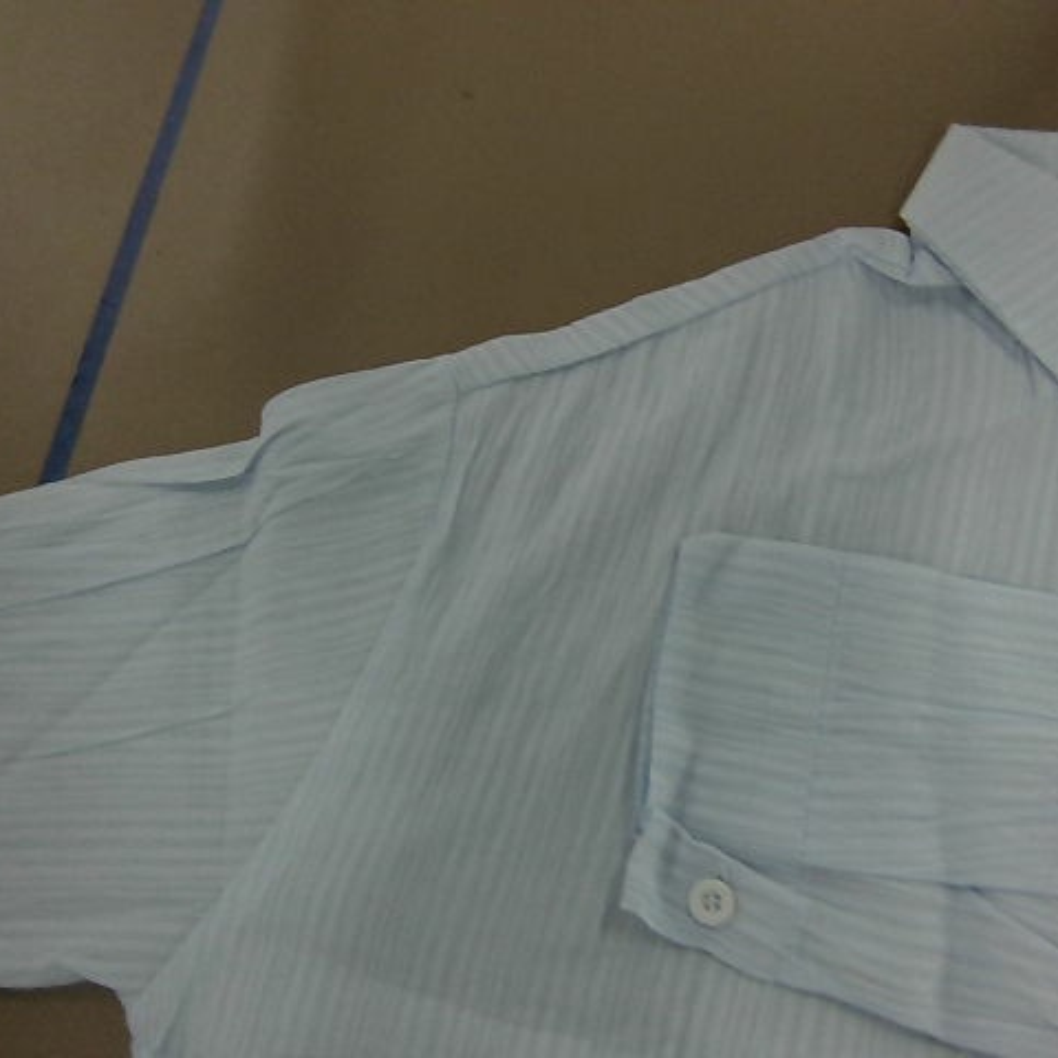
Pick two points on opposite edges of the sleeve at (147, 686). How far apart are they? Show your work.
Physical size ≈ 16.7 cm
Edges: (147, 459), (147, 975)
Size in pixels = 975 - 459 = 516 px
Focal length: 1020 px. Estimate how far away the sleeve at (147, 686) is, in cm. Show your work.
Depth = focal length × physical size / size in pixels = 1020 × 16.7 / 516 = 33.0 cm
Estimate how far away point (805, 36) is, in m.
0.359
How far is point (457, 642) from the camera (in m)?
0.316
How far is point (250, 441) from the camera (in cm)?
35.1
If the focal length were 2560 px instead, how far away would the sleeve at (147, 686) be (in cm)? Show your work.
Depth = focal length × physical size / size in pixels = 2560 × 16.7 / 516 = 82.9 cm
